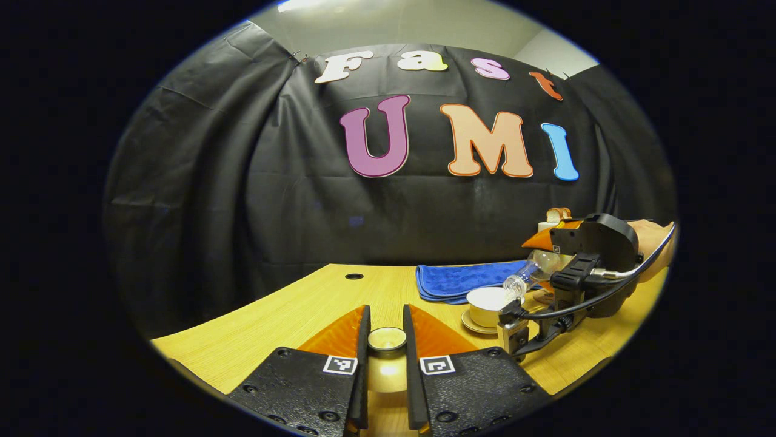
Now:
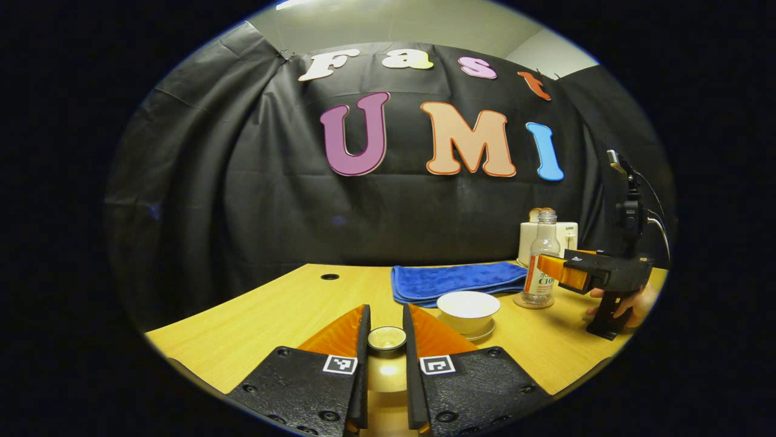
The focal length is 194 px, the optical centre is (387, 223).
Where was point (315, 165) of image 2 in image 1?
[337, 167]
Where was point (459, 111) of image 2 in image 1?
[476, 113]
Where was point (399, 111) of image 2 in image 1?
[420, 113]
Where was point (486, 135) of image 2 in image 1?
[504, 136]
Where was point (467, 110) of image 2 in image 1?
[484, 111]
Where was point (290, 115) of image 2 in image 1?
[309, 117]
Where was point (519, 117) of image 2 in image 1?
[534, 118]
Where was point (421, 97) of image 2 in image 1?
[439, 99]
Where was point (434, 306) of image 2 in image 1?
[462, 302]
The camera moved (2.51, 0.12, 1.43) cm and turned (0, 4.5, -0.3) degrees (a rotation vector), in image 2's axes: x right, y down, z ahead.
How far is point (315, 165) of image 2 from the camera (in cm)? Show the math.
In image 1: (337, 167)
Lens distortion: too large to triangulate
Estimated depth ~ 60.4 cm
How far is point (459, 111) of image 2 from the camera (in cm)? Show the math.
In image 1: (476, 113)
Lens distortion: too large to triangulate
Estimated depth ~ 55.0 cm
